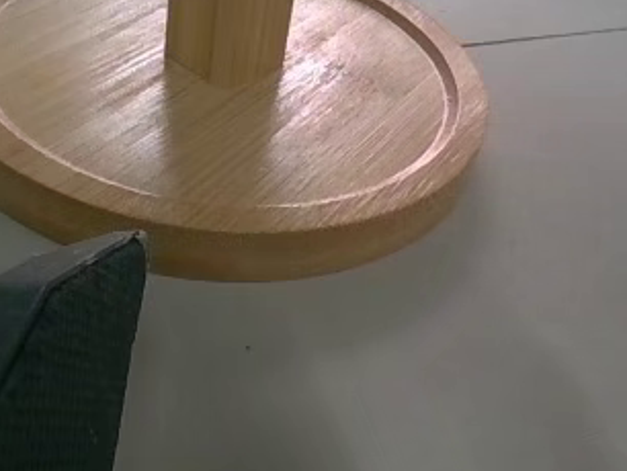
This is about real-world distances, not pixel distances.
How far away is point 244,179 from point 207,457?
0.058 metres

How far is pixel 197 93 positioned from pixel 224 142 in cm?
2.0

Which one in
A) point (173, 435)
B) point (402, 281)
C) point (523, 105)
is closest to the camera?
point (173, 435)

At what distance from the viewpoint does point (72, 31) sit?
19.2 cm

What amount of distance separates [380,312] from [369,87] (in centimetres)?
6.9

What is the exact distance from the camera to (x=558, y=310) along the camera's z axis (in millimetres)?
160

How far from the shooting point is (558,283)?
166mm

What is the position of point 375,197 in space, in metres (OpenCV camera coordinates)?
(0.012, -0.008, 0.161)

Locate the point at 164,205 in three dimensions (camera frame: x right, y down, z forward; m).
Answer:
(-0.027, -0.005, 0.149)

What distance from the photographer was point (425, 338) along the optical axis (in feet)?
0.487

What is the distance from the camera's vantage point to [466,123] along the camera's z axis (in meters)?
0.187

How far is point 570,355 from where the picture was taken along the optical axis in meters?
0.151

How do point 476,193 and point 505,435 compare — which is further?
point 476,193

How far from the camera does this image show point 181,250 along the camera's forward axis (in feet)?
0.486

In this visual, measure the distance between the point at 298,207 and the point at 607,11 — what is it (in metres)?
0.189

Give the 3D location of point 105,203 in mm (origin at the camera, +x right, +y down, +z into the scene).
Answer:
(-37, -6, 147)

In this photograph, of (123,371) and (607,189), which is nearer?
(123,371)

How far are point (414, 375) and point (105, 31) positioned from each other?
0.371ft

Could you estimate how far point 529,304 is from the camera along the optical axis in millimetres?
160

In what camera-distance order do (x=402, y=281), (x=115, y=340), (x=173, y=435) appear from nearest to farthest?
(x=115, y=340)
(x=173, y=435)
(x=402, y=281)

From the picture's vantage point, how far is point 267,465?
122 millimetres

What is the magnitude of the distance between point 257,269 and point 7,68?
74 millimetres

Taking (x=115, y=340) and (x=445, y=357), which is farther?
(x=445, y=357)
